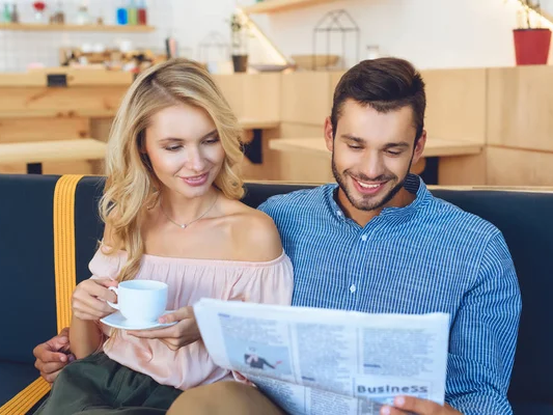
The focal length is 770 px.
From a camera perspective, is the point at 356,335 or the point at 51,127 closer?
the point at 356,335

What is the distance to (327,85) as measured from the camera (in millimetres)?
3985

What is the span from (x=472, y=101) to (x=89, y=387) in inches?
83.9

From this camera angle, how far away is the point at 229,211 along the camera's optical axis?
157 cm

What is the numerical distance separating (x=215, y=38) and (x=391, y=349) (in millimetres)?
6381

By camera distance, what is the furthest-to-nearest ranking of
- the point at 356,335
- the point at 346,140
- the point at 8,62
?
the point at 8,62, the point at 346,140, the point at 356,335

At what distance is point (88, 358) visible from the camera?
150 cm

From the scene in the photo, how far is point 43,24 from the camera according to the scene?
7.08 metres

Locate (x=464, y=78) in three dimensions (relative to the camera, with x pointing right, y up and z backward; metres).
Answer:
(0.76, 0.52, -3.08)

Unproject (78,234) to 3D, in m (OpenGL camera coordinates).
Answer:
(-0.44, -0.06, -1.71)

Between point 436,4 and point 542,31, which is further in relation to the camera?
point 436,4

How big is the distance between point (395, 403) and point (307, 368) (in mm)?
135

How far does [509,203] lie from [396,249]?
276 mm

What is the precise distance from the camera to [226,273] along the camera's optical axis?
59.0 inches

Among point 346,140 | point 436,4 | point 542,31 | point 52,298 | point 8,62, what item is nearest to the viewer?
point 346,140

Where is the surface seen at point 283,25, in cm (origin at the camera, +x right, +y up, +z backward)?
(5, 133, -561)

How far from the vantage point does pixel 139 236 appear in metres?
1.56

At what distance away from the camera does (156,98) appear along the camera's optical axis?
1485mm

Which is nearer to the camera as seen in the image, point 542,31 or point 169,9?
point 542,31

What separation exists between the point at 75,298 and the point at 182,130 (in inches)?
14.6

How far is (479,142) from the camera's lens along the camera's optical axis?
305cm

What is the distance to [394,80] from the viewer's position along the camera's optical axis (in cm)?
137

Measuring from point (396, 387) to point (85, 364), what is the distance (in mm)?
661
